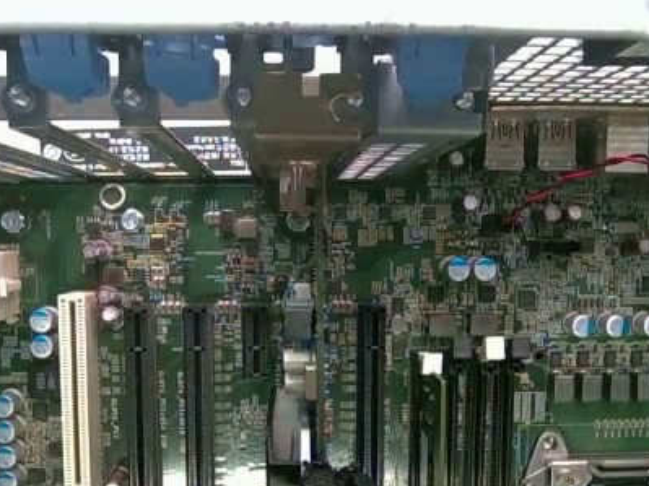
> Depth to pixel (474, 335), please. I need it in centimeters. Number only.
22.8
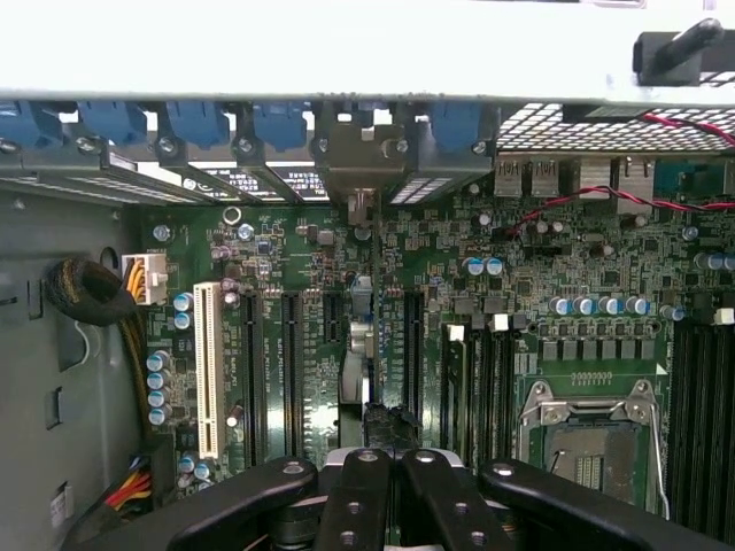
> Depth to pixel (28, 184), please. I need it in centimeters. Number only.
14.0
